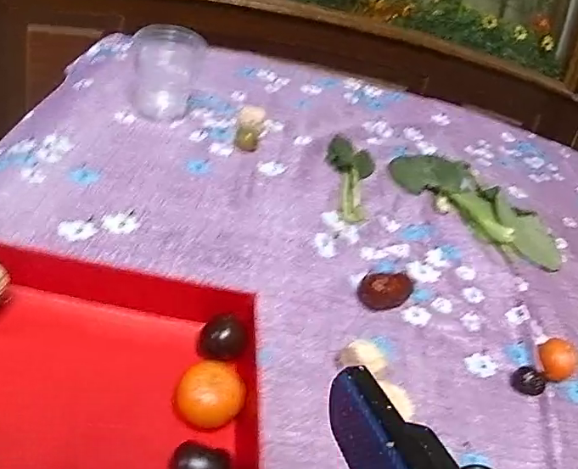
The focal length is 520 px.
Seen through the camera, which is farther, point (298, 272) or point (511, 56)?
point (511, 56)

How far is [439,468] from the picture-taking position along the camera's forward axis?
0.082 meters

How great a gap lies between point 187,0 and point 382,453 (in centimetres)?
134.8

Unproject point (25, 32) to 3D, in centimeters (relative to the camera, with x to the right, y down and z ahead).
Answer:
(-71.0, -57.5, 124.2)

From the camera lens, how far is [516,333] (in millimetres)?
390

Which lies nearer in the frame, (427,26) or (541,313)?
(541,313)

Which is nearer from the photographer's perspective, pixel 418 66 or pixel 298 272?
pixel 298 272

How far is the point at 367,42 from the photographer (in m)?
1.347

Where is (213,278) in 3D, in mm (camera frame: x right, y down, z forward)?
(-51, 30, 352)

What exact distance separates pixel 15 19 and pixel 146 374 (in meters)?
1.338

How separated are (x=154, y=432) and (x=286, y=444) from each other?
2.77 inches

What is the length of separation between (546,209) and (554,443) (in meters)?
0.371

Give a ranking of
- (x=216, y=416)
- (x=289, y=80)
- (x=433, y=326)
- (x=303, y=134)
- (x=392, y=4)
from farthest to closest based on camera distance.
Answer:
(x=392, y=4), (x=289, y=80), (x=303, y=134), (x=433, y=326), (x=216, y=416)

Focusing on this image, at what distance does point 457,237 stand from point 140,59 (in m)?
0.353

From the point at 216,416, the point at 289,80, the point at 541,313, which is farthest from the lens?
the point at 289,80

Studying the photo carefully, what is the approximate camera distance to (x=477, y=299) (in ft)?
1.360

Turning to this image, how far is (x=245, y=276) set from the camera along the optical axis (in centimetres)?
36.3

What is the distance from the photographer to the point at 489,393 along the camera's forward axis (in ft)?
1.093

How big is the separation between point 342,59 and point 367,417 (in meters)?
1.378

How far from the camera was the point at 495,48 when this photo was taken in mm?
1423

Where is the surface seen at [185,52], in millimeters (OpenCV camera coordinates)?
(-98, -183, 493)

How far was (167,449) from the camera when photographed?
23.8cm

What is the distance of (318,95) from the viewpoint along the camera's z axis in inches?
27.01
